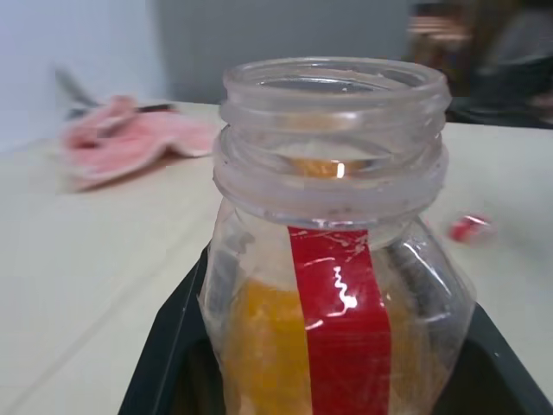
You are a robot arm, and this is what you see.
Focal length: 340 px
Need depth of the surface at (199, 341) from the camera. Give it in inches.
2.4
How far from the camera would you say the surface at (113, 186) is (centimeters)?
40.2
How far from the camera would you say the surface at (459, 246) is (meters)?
0.271
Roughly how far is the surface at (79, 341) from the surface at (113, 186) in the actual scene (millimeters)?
227
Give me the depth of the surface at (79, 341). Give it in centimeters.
21.6
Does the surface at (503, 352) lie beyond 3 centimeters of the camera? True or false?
True.
